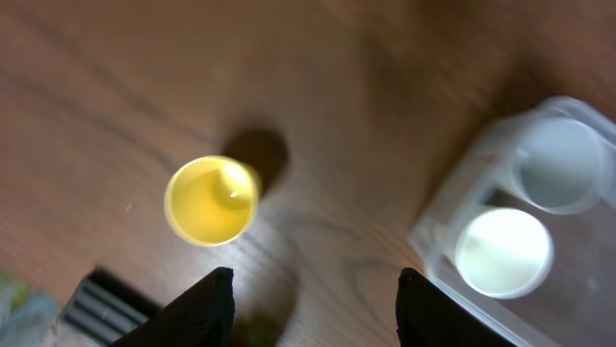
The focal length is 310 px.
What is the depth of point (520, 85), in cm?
33.3
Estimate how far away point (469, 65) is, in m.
0.331
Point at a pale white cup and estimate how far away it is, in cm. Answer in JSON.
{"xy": [559, 165], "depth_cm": 29.3}
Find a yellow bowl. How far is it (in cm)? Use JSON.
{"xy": [213, 187], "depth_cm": 33.9}
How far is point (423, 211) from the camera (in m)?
0.347
